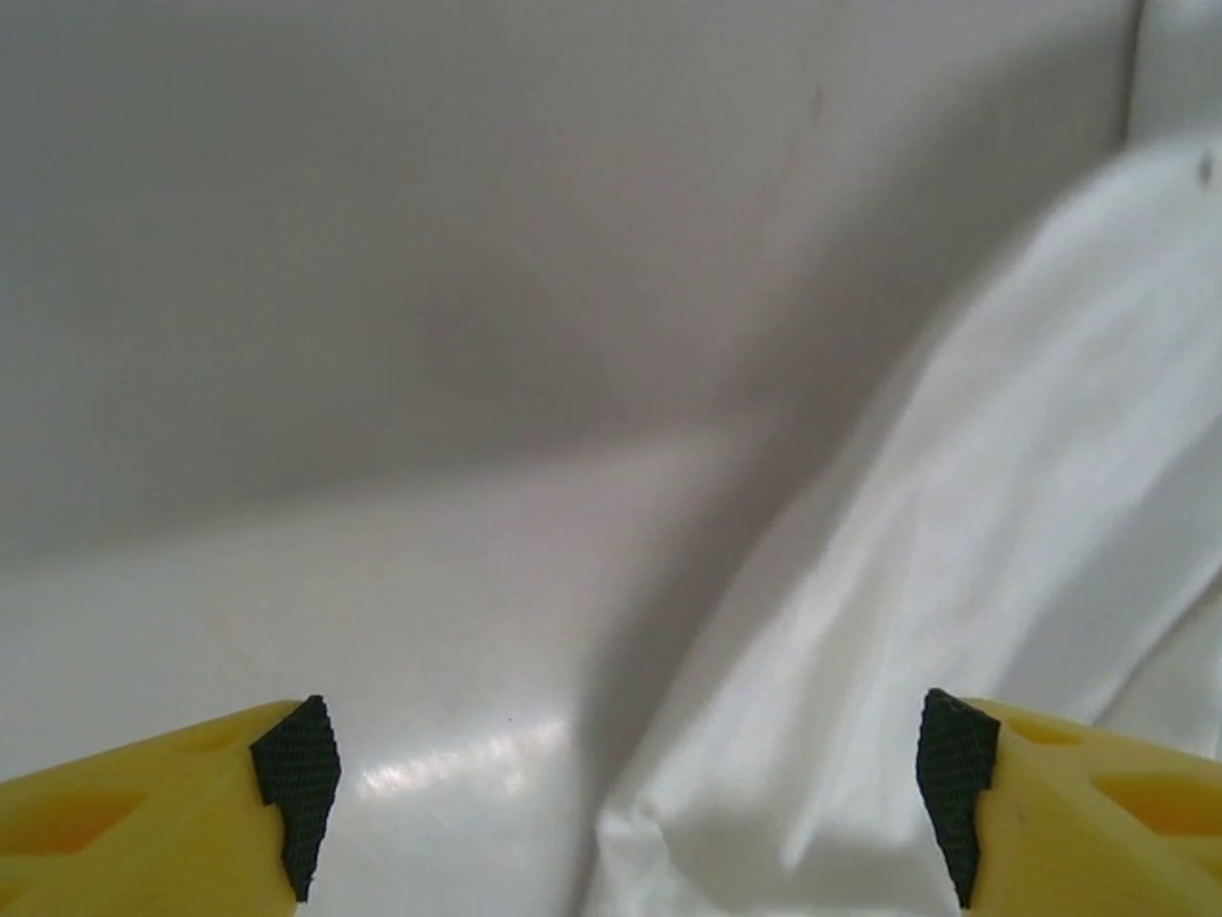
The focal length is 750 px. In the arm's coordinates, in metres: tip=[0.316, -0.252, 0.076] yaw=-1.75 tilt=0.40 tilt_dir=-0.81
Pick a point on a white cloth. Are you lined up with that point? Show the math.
White cloth: at (993, 574)
Going straight down, the gripper lands at: (557, 605)
Error right in the image: about 0.097 m
Error up in the image: about -0.003 m
Image right, in the arm's axes = (cos(yaw), sin(yaw)) = (cos(-1.75), sin(-1.75)) = (-0.178, -0.984)
Image up, in the arm's axes = (-sin(yaw), cos(yaw)) = (0.984, -0.178)
Move = error right * image right + error up * image up = 0.097 * (-0.178, -0.984) + (-0.003) * (0.984, -0.178) = (-0.020, -0.095) m
Goal = tip + move = (0.316, -0.252) + (-0.020, -0.095) = (0.296, -0.347) m
Length of the move = sqrt((-0.020)^2 + (-0.095)^2) = 0.097 m
Lined up (within 0.02 m)? 0.097 >= 0.02, so no
